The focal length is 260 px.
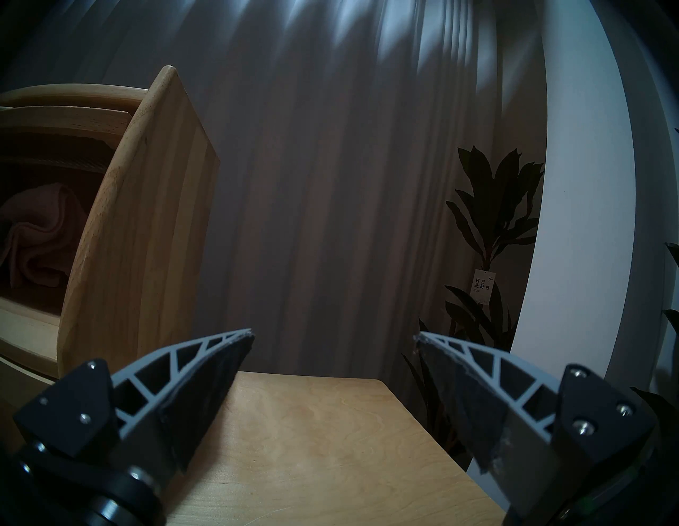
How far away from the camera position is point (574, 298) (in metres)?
0.47

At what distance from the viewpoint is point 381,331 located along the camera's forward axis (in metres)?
1.25

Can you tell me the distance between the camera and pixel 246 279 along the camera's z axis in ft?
3.52

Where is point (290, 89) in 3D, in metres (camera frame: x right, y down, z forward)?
(-0.198, -0.754, 1.065)

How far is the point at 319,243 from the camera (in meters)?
1.14

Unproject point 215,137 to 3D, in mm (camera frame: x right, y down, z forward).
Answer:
(-491, -506, 1001)

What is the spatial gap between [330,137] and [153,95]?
1036 mm

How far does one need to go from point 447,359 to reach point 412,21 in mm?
1782

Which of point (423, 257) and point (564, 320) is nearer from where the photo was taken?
point (564, 320)

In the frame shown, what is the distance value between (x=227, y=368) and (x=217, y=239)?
1051 millimetres

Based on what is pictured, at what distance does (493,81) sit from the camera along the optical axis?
1452mm

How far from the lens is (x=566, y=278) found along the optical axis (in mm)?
488

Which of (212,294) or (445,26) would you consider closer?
(212,294)

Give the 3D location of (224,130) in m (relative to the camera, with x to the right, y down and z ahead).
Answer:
(-0.458, -0.540, 1.010)

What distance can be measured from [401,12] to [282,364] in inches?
76.12

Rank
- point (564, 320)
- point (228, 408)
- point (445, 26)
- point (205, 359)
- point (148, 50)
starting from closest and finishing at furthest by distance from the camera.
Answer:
point (205, 359) < point (228, 408) < point (564, 320) < point (148, 50) < point (445, 26)

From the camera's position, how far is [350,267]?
1185 millimetres

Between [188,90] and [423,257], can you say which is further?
[423,257]

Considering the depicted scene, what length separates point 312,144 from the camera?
1.10 meters

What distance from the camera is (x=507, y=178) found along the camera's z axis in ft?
3.24

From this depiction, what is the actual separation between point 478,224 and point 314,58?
3.475ft

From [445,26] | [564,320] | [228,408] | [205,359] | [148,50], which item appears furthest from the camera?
[445,26]

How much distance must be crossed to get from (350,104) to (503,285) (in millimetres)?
1202
